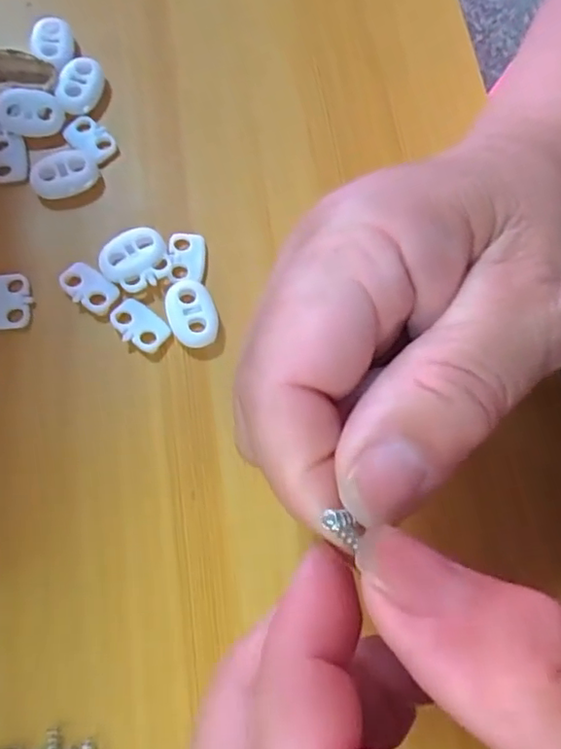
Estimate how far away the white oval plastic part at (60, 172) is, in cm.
20.0
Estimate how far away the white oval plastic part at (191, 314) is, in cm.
18.8
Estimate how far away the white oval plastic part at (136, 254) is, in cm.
19.3
